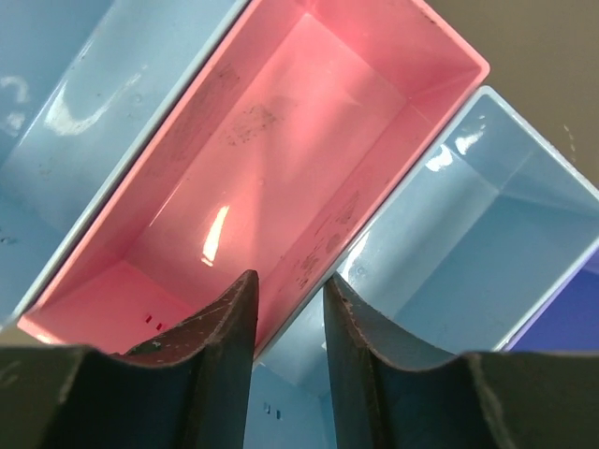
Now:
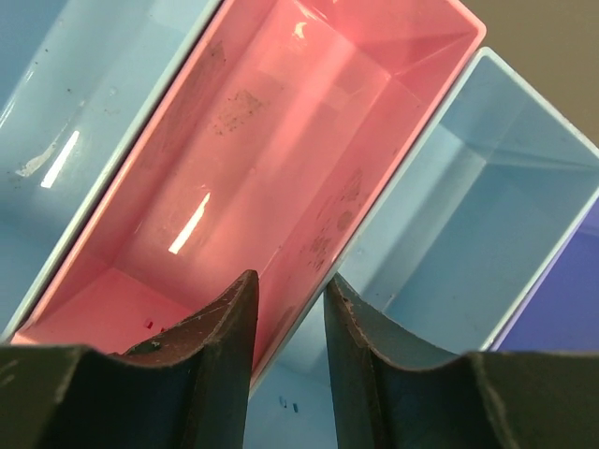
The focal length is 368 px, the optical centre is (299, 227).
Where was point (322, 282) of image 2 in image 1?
moved
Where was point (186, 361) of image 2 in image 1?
on the gripper
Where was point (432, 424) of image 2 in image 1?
on the gripper
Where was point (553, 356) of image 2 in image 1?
on the gripper
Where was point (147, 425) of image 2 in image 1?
on the gripper
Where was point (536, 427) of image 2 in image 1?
on the gripper
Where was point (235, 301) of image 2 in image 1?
on the gripper
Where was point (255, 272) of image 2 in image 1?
on the gripper
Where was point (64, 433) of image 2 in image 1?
on the gripper
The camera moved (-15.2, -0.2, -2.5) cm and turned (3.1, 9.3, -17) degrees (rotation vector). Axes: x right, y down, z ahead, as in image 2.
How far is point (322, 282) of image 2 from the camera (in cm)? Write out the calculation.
In image 1: it moved, so can't triangulate
Depth by eye ≈ 12.9 cm
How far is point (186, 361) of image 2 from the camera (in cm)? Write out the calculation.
In image 1: it moves with the camera, so can't triangulate
Depth by eye ≈ 5.4 cm
